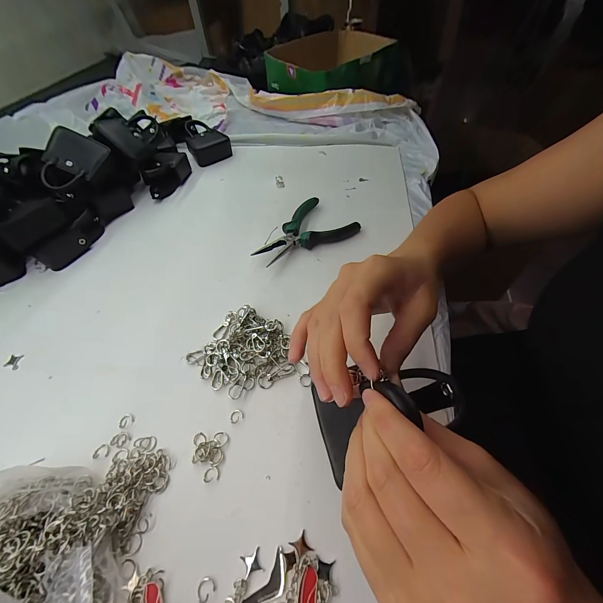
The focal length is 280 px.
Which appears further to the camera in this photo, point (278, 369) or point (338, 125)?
point (338, 125)

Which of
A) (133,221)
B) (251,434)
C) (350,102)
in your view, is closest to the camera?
(251,434)

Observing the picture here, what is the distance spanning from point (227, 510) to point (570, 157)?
0.425m

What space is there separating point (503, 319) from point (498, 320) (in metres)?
0.013

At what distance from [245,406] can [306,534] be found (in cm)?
11.1

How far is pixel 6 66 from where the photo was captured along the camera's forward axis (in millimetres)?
831

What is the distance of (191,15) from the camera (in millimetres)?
996

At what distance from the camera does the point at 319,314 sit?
0.186m

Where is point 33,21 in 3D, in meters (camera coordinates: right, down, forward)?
(-0.755, -0.793, 0.781)

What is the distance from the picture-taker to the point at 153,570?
197 mm

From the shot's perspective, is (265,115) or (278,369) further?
(265,115)

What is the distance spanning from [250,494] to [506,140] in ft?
6.689

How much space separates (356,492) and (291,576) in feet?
0.419

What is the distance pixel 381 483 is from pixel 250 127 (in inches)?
29.84

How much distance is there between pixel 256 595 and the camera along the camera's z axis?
0.186 m

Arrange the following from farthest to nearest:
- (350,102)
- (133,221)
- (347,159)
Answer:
(350,102) > (347,159) > (133,221)

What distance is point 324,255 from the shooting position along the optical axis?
1.301 feet

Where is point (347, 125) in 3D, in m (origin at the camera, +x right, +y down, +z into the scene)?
(0.100, -0.381, 0.593)

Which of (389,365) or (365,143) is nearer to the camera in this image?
(389,365)

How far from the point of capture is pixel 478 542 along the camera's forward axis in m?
0.093

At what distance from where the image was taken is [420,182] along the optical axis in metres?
0.469

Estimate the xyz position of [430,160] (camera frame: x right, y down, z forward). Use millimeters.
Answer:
(238, -261, 506)

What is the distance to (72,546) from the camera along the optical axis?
7.35 inches
